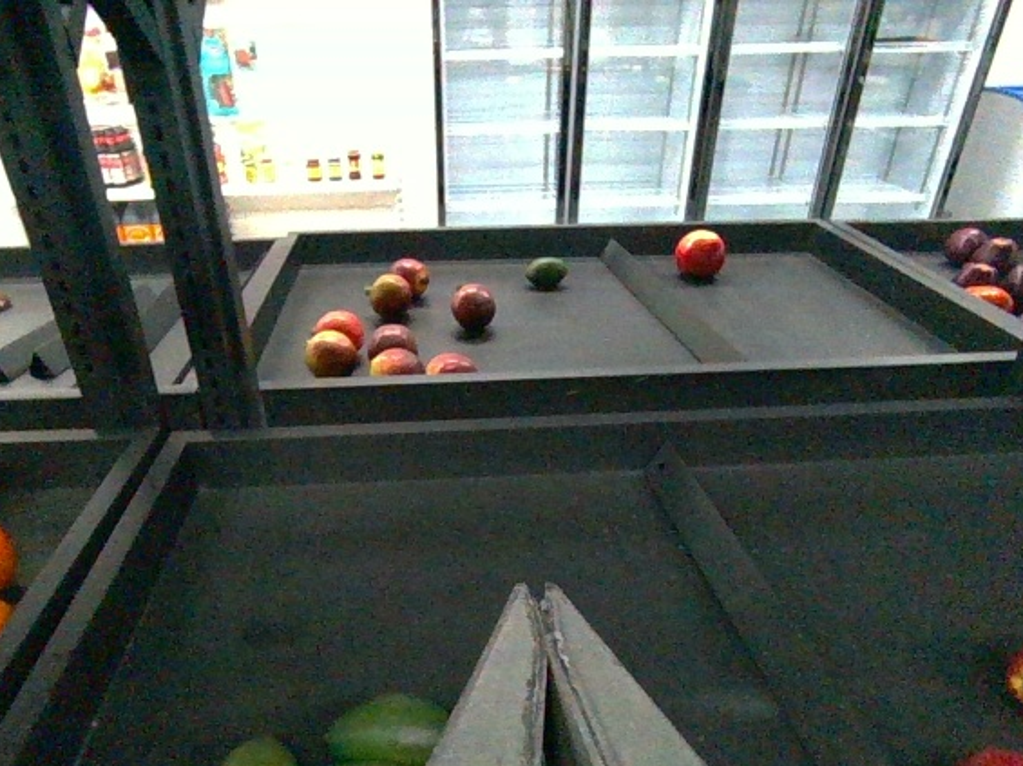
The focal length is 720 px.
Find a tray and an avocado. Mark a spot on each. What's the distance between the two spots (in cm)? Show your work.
Tray: pixel (265, 569), depth ≈ 74.5 cm
Avocado: pixel (397, 728), depth ≈ 52.3 cm
Offset across the image ≈ 17.4 cm
Depth offset = 74.5 - 52.3 = 22.2 cm
Total distance = sqrt(offset across the image^2 + depth offset^2) = sqrt(17.4^2 + 22.2^2) = 28.2 cm
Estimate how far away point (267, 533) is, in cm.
79.7
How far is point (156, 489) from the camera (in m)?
0.78
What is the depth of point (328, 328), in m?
1.11
